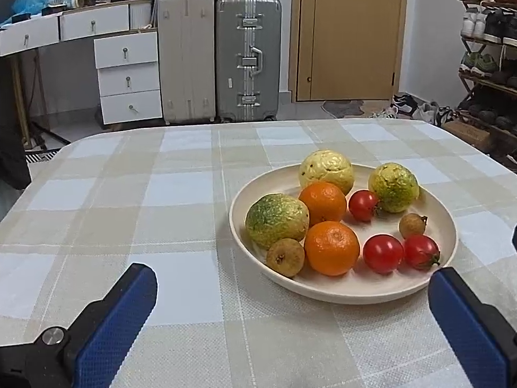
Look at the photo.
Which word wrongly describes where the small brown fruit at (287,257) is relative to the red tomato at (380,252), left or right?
right
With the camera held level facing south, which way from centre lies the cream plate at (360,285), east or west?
west
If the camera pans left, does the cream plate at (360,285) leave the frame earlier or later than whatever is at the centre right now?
earlier
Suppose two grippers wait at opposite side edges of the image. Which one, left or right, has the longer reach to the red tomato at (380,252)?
left
